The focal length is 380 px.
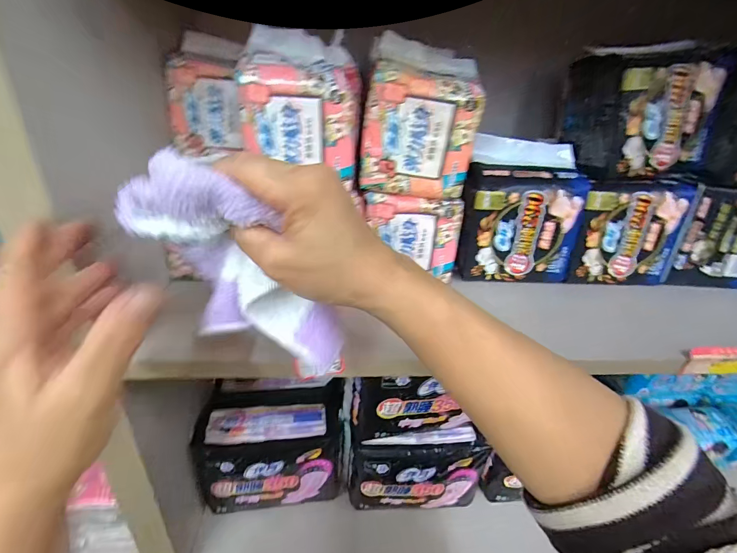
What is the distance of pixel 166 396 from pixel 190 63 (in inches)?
12.81

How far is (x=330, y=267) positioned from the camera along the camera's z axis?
0.20 m

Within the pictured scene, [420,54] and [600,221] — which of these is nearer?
[420,54]

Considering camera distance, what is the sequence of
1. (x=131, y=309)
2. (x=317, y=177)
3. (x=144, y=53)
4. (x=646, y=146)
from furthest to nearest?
1. (x=646, y=146)
2. (x=144, y=53)
3. (x=317, y=177)
4. (x=131, y=309)

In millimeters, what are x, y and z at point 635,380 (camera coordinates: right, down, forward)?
(407, 159, 572)

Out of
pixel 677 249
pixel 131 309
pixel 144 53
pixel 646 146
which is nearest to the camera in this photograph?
pixel 131 309

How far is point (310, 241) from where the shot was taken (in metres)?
0.19

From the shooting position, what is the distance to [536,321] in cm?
61.6

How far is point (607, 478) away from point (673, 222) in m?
0.32

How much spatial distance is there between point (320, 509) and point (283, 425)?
14.1 cm

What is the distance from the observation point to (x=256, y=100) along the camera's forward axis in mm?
301

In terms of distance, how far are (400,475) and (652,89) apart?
0.48 metres

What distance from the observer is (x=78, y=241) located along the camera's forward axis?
222mm

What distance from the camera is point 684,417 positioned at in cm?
56.6

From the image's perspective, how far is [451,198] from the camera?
34.9 cm

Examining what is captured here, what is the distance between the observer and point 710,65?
34.3 centimetres

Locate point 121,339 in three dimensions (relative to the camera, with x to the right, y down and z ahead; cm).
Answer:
(-10.5, 2.7, 16.0)

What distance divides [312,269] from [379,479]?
354 millimetres

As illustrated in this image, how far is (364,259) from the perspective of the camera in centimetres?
20.3

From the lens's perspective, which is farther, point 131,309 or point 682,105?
point 682,105

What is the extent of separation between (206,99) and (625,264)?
1.516 feet

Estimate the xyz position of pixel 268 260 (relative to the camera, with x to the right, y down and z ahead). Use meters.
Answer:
(-0.054, -0.008, 0.202)

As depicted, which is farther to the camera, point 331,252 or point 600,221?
point 600,221
